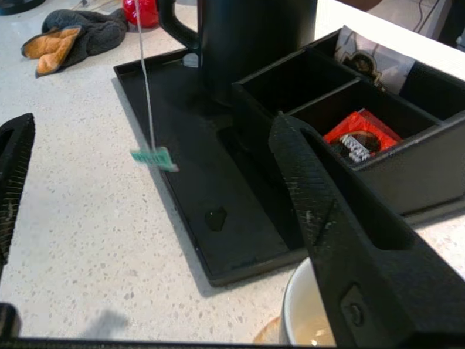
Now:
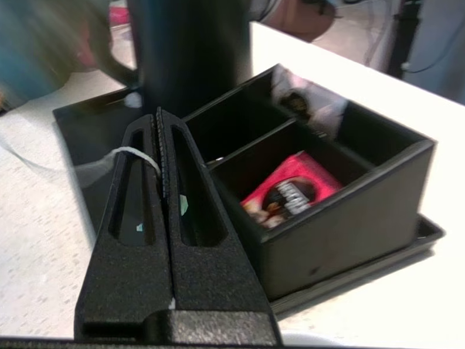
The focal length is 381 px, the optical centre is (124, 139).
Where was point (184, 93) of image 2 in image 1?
[248, 53]
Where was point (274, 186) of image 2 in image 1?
[337, 139]
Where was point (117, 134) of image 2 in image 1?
[174, 90]
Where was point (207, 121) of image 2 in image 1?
[269, 79]
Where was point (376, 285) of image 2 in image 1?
[426, 230]
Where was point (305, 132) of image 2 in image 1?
[371, 89]
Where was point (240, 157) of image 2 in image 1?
[304, 111]
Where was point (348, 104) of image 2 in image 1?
[414, 64]
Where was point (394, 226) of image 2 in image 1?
[450, 179]
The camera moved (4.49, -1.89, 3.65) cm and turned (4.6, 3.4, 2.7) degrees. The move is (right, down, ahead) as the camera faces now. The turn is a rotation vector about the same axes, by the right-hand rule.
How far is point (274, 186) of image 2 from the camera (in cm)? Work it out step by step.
Match in image 1: (337, 139)
Lens distortion: small
Without the rotation = (337, 139) rotated by (-4.6, -3.4, -2.7) degrees = (309, 160)
Shift in x = 309 - 274 = 35 px
Pixels from centre = 309 - 124 = 185 px
Depth = (focal length * move right - pixels from centre * move ahead) / shift = (381 * 4.49 - 185 * 3.65) / 35 = (1710.69 - 675.25) / 35 = 1035.44 / 35 = 29.6 cm
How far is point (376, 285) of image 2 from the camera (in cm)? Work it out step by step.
Match in image 1: (426, 230)
Lens distortion: too large to triangulate
Depth: about 26.0 cm
